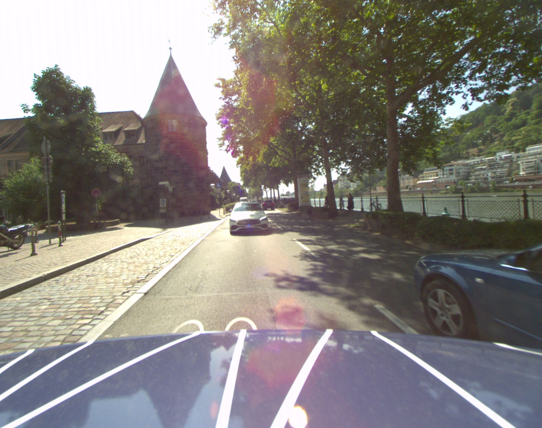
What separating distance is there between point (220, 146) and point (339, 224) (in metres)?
20.0

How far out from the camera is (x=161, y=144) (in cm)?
2707

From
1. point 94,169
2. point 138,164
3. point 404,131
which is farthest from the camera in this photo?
point 138,164

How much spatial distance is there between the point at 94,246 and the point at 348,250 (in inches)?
351

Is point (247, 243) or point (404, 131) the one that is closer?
point (247, 243)

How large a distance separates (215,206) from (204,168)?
21523mm

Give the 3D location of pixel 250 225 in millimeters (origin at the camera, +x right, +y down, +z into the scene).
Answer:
(-1011, 525, 11951)

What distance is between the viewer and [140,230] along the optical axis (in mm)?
15716

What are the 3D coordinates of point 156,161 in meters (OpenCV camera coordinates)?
(-13.06, -5.93, 27.35)

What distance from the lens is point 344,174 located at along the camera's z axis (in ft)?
107

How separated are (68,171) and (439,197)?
23.4 meters

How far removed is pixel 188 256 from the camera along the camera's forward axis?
7.65 metres

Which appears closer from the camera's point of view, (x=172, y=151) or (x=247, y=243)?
(x=247, y=243)

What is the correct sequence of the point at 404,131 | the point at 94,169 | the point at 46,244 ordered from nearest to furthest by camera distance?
the point at 46,244
the point at 404,131
the point at 94,169

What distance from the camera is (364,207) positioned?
72.6ft

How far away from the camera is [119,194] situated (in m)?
25.4

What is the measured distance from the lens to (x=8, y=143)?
29.8m

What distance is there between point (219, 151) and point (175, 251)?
2414 cm

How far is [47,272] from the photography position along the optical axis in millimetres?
5539

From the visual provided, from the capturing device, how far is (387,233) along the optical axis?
1067 cm

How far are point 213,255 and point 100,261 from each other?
325 cm

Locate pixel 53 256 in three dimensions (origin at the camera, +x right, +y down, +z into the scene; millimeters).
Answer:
(-6775, 1338, 7265)

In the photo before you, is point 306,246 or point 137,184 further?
point 137,184
